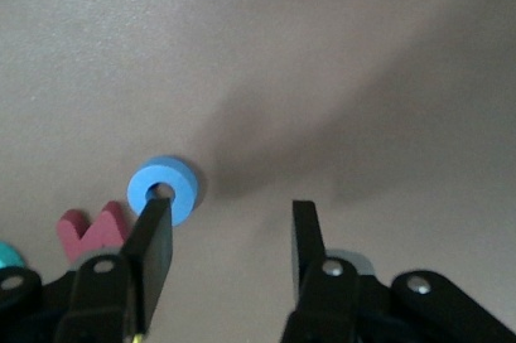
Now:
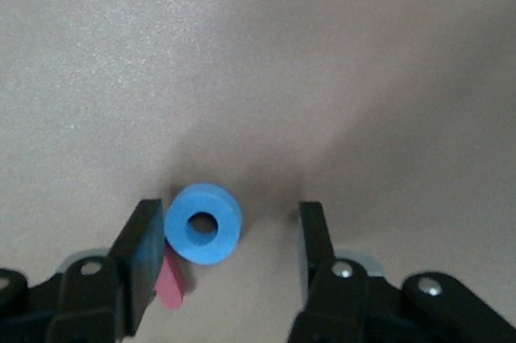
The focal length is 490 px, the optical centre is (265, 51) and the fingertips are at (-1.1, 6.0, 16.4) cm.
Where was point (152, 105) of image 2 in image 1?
[105, 83]
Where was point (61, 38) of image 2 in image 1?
[23, 18]
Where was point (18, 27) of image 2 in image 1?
out of view
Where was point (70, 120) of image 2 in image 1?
[30, 92]
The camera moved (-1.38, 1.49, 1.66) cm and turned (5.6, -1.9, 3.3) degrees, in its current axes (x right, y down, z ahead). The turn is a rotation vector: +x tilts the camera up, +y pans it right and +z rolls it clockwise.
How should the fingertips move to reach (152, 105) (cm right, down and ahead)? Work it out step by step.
Same point in image 1: (105, 83)
Lens distortion: small
Corrected for the turn = (105, 83) rotated by (-5.6, 1.9, -3.3) degrees = (124, 140)
Parallax in y = 140 - 105 = 35 px
Pixels from centre = 140 - 51 = 89 px
Depth = (focal length * move down - pixels from centre * move ahead) / parallax = (490 * 1.49 - 89 * 1.66) / 35 = (730.1 - 147.74) / 35 = 582.36 / 35 = 16.6 cm
Right of the camera = (x - centre x) * depth / focal length = (152 - 265) * 16.6 / 490 = -3.8 cm
Down from the camera = (y - centre y) * depth / focal length = (105 - 51) * 16.6 / 490 = 1.8 cm
From the fingertips = (right, down, depth) - fingertips = (-3.8, 1.8, 16.6) - (-1.1, 6.0, 16.4) = (-2.7, -4.2, 0.2) cm
Would the fingertips close on that exact spot? no
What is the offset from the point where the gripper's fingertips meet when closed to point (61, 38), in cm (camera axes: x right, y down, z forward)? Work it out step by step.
Same point in image 1: (23, 18)
Lens distortion: small
Corrected for the turn = (23, 18) rotated by (-5.6, 1.9, -3.3) degrees = (43, 79)
Parallax in y = 79 - 38 = 41 px
Pixels from centre = 79 - 51 = 28 px
Depth = (focal length * move down - pixels from centre * move ahead) / parallax = (490 * 1.49 - 28 * 1.66) / 41 = (730.1 - 46.48) / 41 = 683.62 / 41 = 16.7 cm
Right of the camera = (x - centre x) * depth / focal length = (61 - 265) * 16.7 / 490 = -7.0 cm
Down from the camera = (y - centre y) * depth / focal length = (38 - 51) * 16.7 / 490 = -0.4 cm
From the fingertips = (right, down, depth) - fingertips = (-7.0, -0.4, 16.7) - (-1.1, 6.0, 16.4) = (-5.9, -6.4, 0.3) cm
Would the fingertips close on that exact spot? no
